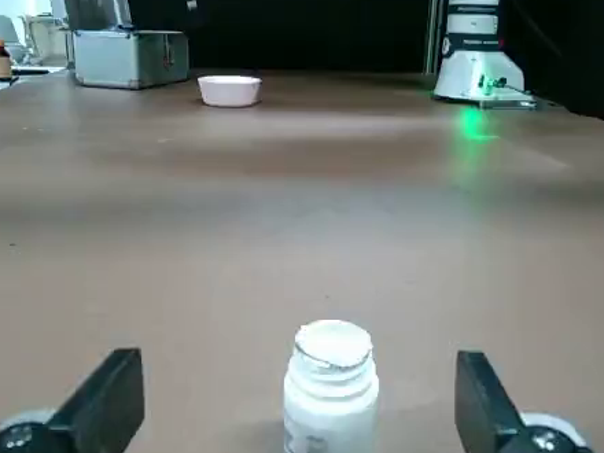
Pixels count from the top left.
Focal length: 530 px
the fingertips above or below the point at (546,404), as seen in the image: above
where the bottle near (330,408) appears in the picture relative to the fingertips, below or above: below
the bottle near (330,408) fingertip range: 0.031 metres
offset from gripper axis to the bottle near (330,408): right by 0.008 metres, down by 0.025 metres
